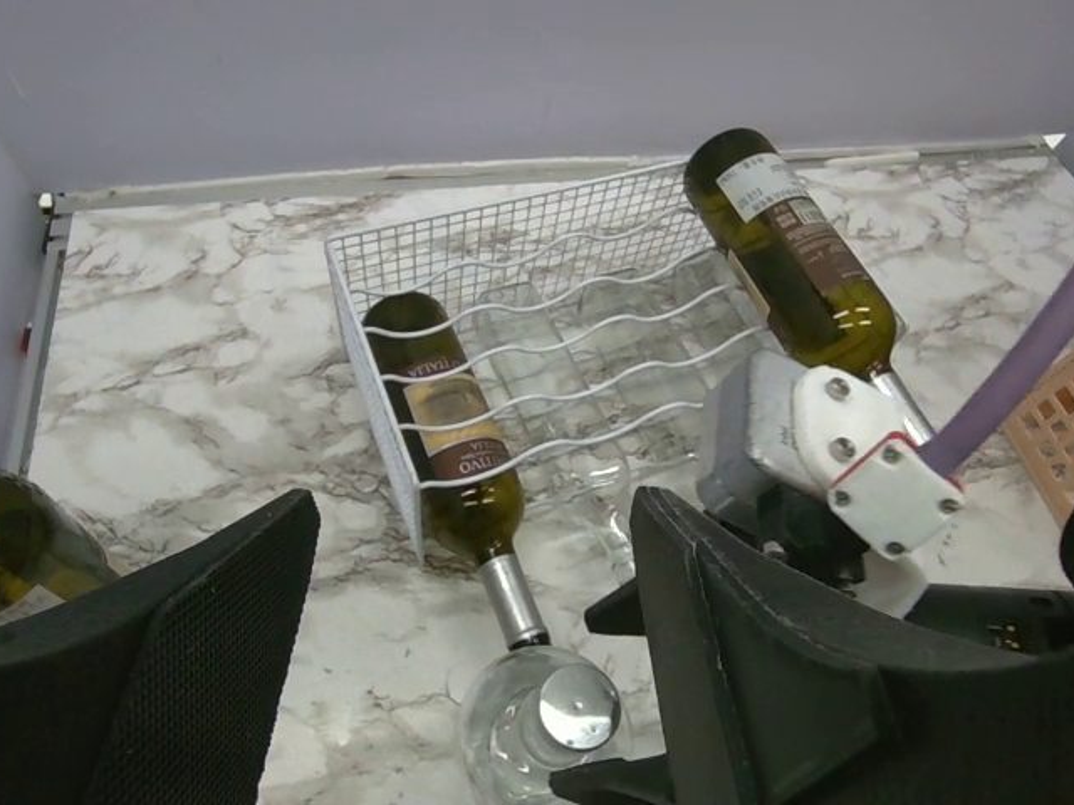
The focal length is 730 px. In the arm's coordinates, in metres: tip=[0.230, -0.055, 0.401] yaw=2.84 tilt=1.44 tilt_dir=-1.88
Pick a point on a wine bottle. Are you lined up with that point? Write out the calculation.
Wine bottle: at (474, 510)
Going straight down, the gripper lands at: (441, 757)
Offset right in the picture ≈ 0.015 m
Offset up in the picture ≈ 0.147 m
Picture right, in the arm's axes = (cos(yaw), sin(yaw)) = (cos(2.84), sin(2.84)) = (-0.955, 0.297)
Picture up, in the arm's axes = (-sin(yaw), cos(yaw)) = (-0.297, -0.955)
Move = offset right * picture right + offset up * picture up = 0.015 * (-0.955, 0.297) + 0.147 * (-0.297, -0.955) = (-0.058, -0.136) m
Target = tip + move = (0.230, -0.055) + (-0.058, -0.136) = (0.172, -0.191) m
Length of the move = sqrt((-0.058)^2 + (-0.136)^2) = 0.148 m
Lined up (within 0.02 m)? 0.148 >= 0.02, so no
